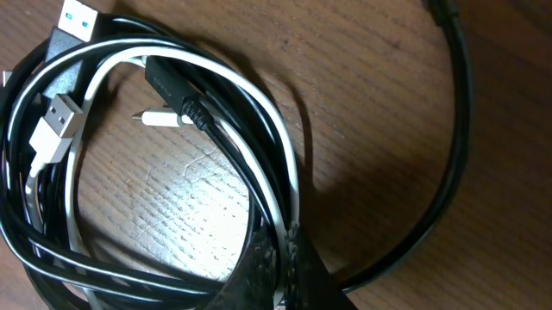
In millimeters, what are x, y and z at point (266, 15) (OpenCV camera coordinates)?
(-3, -51, 102)

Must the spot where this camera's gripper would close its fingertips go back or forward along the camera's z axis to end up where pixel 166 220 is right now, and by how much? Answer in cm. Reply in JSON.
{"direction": "forward", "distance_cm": 2.1}

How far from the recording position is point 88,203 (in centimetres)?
12.2

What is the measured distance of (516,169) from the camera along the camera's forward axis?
0.091 m

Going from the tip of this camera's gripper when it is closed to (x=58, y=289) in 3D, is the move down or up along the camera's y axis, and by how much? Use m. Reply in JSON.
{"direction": "down", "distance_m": 0.025}

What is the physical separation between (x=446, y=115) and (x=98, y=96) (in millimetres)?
135

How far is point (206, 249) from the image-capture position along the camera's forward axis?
11.4 cm

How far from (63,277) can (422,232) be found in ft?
0.456

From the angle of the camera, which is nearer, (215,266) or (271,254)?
(271,254)

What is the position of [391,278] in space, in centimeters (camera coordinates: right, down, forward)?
(4.3, 4.6, 10.1)

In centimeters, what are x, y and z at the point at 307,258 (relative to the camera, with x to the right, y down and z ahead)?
(0.9, 2.7, 7.3)

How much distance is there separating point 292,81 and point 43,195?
11.5 centimetres

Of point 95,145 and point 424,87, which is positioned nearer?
point 424,87

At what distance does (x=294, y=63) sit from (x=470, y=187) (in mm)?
74

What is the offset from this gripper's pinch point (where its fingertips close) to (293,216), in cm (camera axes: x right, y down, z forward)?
(0.7, -1.3, 0.4)

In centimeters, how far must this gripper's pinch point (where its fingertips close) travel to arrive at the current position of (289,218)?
1.4

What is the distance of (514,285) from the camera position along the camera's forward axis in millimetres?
94

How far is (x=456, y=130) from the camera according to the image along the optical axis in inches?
3.67

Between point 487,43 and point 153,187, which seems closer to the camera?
point 487,43

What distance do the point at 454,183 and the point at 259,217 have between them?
68mm

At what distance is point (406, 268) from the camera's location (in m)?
0.100

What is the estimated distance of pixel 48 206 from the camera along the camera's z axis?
0.391 feet

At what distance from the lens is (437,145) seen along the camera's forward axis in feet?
0.312

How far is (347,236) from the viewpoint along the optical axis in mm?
103
